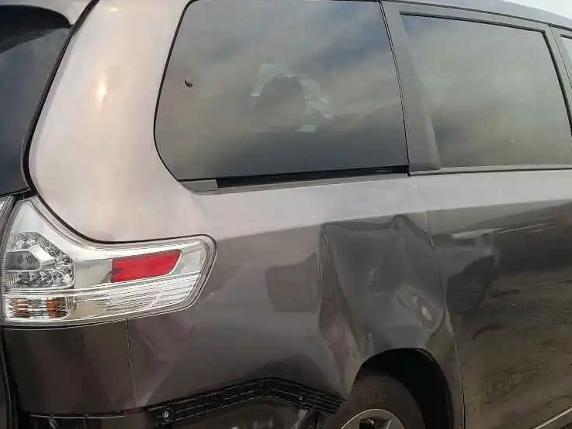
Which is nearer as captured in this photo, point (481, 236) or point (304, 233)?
point (304, 233)

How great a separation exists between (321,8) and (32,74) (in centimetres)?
98

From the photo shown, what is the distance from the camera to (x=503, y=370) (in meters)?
3.19

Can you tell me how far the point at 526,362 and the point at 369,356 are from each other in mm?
1043

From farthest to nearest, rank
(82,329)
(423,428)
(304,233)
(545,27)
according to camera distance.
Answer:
(545,27) → (423,428) → (304,233) → (82,329)

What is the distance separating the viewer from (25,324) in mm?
1891

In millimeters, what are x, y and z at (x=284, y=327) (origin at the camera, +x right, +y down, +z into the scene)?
(-5, 275, 2245)

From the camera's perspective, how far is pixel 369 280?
254 cm

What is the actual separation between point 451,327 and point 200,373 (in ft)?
3.53

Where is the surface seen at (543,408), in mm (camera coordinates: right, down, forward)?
(966, 734, 3532)

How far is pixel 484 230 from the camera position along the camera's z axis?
120 inches

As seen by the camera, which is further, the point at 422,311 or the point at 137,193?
the point at 422,311

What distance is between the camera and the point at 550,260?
340cm

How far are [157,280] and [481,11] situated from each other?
198 cm

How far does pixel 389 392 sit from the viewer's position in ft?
8.80

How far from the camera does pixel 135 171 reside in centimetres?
206

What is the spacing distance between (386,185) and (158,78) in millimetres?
833

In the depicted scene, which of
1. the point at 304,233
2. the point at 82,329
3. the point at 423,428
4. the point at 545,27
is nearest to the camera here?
the point at 82,329

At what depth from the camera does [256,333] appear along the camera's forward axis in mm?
2177

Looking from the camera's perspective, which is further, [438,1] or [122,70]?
[438,1]

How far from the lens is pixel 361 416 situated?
2.57m

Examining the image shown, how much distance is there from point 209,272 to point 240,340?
179 millimetres

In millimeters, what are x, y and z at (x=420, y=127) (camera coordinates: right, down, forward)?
(409, -262, 2949)
